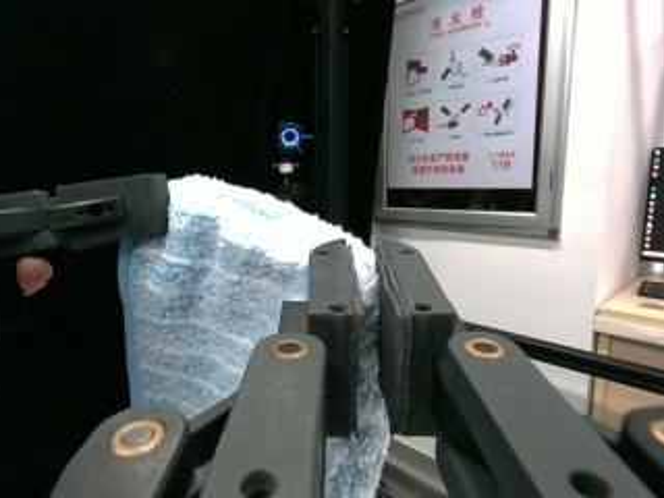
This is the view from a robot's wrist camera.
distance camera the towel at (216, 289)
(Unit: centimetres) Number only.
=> 15.2
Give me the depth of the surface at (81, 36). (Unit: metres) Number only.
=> 0.976
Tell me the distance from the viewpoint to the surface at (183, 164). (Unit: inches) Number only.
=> 47.1
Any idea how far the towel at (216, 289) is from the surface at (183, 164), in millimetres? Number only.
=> 1129
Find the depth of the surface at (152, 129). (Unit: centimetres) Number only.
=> 112.4
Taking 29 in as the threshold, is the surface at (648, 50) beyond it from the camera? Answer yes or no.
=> yes
